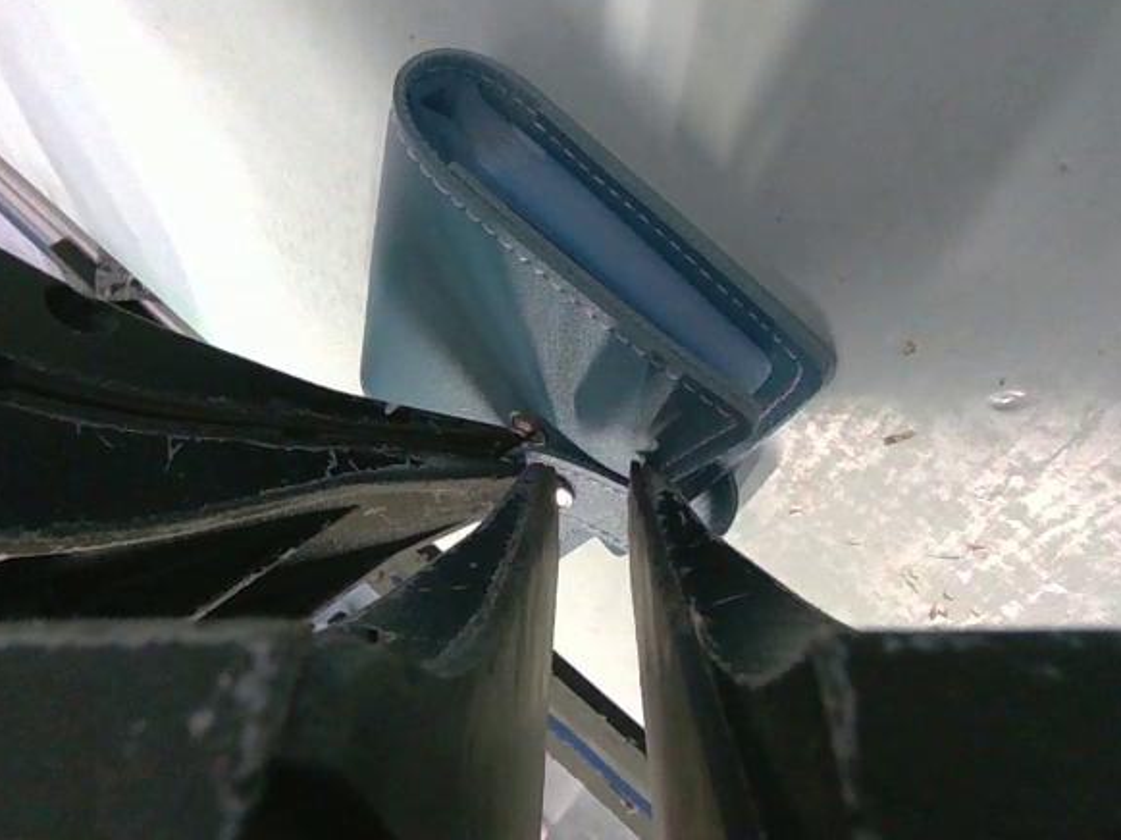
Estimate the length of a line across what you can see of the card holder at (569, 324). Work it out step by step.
Physical size ≈ 7.7 cm
Edge pixels: (382, 181), (724, 477)
Size in the image = √((724 − 382)² + (477 − 181)²) = 452 px
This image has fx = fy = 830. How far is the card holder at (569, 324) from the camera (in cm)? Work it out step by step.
Depth = focal length × physical size / size in the image = 830 × 7.7 / 452 = 14.1 cm
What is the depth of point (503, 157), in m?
0.12
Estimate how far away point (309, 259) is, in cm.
22.5
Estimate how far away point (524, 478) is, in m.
0.13
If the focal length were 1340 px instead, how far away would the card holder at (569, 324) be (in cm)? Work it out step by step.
Depth = focal length × physical size / size in the image = 1340 × 7.7 / 452 = 22.8 cm
